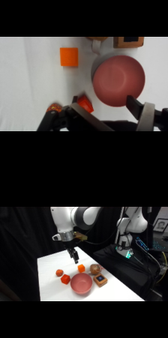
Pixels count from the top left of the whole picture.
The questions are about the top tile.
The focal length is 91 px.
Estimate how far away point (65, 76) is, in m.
0.347
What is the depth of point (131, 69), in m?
0.320
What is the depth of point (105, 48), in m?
0.332
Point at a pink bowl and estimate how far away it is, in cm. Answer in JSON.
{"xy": [118, 80], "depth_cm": 35.6}
